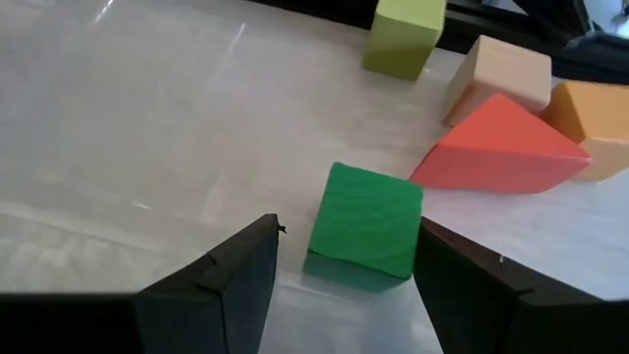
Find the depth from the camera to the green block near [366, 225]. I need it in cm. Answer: about 9.4 cm
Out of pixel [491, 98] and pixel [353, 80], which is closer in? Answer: pixel [491, 98]
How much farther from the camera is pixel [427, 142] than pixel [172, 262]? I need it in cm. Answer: about 3.7 cm
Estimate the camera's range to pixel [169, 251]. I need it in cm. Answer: about 11.8 cm
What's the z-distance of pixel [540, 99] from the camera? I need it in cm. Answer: about 12.3 cm
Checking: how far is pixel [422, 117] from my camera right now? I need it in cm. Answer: about 16.1 cm
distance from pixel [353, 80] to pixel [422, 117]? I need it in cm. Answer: about 4.1 cm
